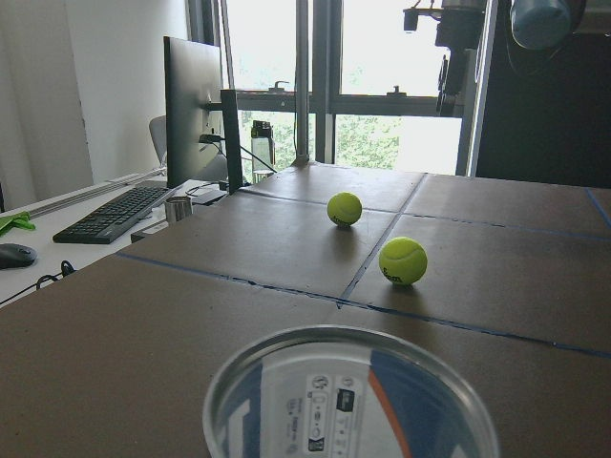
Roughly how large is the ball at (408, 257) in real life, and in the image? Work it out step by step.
Physical size ~ 6.6 cm
Edges: (381, 271), (424, 250)
Size in the image = sqrt((424 - 381)**2 + (271 - 250)**2) = 48 px
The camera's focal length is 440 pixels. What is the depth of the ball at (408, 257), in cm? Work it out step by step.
Distance = focal length * physical size / size in the image = 440 * 6.6 / 48 = 60.5 cm
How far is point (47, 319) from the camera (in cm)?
55.0
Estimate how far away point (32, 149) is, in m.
2.29
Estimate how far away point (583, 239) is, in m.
0.80
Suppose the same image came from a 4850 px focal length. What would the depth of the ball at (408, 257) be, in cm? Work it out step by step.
Distance = focal length * physical size / size in the image = 4850 * 6.6 / 48 = 666.9 cm
